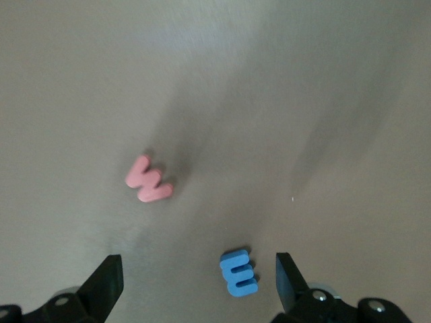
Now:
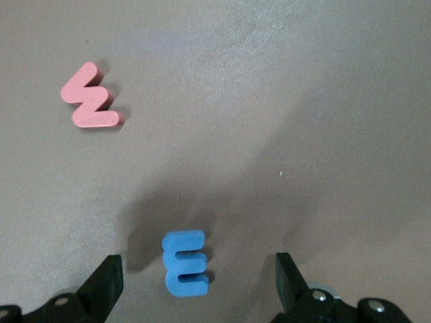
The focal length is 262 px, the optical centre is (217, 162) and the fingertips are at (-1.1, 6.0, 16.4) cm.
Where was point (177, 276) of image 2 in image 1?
[235, 284]
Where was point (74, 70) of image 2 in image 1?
[131, 164]
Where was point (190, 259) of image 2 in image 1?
[242, 271]
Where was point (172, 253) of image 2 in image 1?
[228, 270]
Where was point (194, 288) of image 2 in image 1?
[248, 289]
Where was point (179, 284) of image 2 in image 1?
[237, 289]
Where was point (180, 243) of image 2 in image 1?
[233, 263]
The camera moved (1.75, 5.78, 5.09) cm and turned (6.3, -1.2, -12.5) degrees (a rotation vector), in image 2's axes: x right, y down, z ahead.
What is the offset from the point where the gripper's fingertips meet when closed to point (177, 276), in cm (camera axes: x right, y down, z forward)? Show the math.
Match in image 1: (235, 284)
Lens distortion: small
Without the rotation = (235, 284) rotated by (-6.3, 1.2, 12.5) degrees = (210, 323)
Parallax in y = 323 - 276 = 47 px
Pixels from centre = 323 - 162 = 161 px
Depth = (focal length * move down - pixels from centre * move ahead) / parallax = (262 * 5.78 - 161 * 5.09) / 47 = (1514.36 - 819.49) / 47 = 694.87 / 47 = 14.8 cm
Right of the camera = (x - centre x) * depth / focal length = (177 - 217) * 14.8 / 262 = -2.3 cm
Down from the camera = (y - centre y) * depth / focal length = (276 - 162) * 14.8 / 262 = 6.4 cm
From the fingertips = (right, down, depth) - fingertips = (-2.3, 6.4, 14.8) - (-1.1, 6.0, 16.4) = (-1.2, 0.4, -1.6) cm
Between the fingers? yes
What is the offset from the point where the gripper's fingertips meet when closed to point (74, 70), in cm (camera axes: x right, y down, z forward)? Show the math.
Match in image 1: (131, 164)
Lens distortion: small
Without the rotation = (131, 164) rotated by (-6.3, 1.2, 12.5) degrees = (135, 175)
Parallax in y = 175 - 70 = 105 px
Pixels from centre = 175 - 162 = 13 px
Depth = (focal length * move down - pixels from centre * move ahead) / parallax = (262 * 5.78 - 13 * 5.09) / 105 = (1514.36 - 66.17) / 105 = 1448.19 / 105 = 13.8 cm
Right of the camera ≈ -7.7 cm
Down from the camera ≈ -4.9 cm
From the fingertips = (right, down, depth) - fingertips = (-7.7, -4.9, 13.8) - (-1.1, 6.0, 16.4) = (-6.6, -10.9, -2.6) cm
Between the fingers? no
